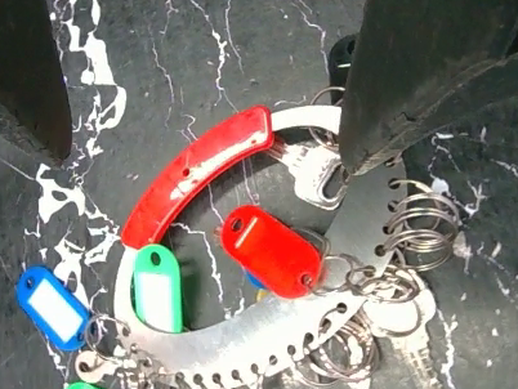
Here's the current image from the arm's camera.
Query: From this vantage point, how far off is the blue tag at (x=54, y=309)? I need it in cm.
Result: 25.9cm.
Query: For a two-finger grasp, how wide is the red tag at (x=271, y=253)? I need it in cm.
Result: Somewhere near 2.3cm.
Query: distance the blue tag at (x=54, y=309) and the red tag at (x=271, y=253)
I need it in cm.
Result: Just about 11.1cm.
